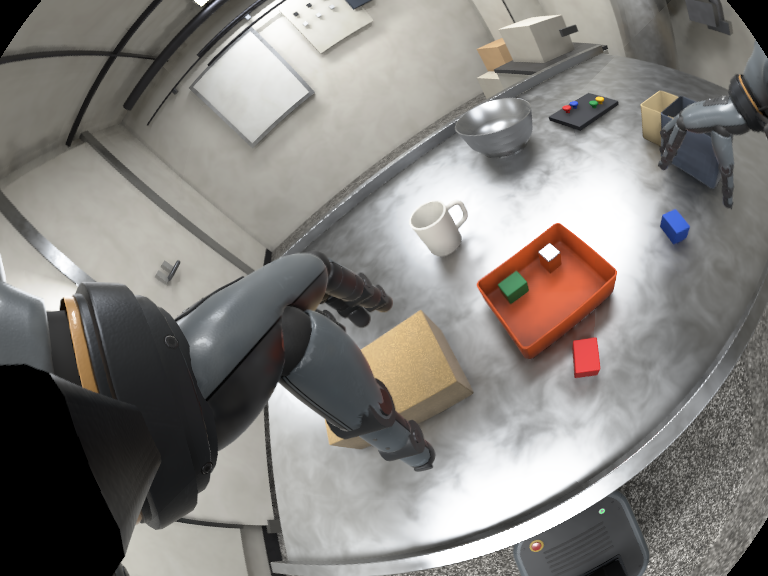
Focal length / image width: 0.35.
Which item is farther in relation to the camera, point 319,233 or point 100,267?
point 100,267

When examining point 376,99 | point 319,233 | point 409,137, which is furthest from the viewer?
point 409,137

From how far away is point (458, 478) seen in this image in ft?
0.99

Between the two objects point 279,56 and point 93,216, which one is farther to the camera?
point 279,56

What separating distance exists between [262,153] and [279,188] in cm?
53.6

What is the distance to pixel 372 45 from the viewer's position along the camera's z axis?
7.474 feet

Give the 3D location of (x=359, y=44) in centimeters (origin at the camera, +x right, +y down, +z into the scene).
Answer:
(-28.7, -285.1, 223.9)

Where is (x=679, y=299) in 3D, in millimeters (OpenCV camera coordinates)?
(431, 17, 221)

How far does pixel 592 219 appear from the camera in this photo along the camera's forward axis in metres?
0.38

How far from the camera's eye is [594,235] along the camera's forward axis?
36.2 centimetres

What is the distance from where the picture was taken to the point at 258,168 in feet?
9.64

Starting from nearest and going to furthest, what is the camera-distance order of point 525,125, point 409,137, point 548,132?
1. point 525,125
2. point 548,132
3. point 409,137

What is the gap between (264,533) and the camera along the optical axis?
3.748 ft

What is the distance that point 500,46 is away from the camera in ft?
5.21

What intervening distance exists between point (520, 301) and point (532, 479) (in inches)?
10.56

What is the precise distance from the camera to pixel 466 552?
0.20 meters

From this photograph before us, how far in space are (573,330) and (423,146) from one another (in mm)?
741

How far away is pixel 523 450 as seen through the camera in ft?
0.91

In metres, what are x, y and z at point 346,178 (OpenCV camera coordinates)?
(-0.501, -1.463, 3.380)

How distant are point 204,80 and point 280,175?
163.4 centimetres

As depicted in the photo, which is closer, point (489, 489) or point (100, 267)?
point (489, 489)

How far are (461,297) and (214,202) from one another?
3698mm

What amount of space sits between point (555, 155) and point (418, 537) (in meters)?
0.81
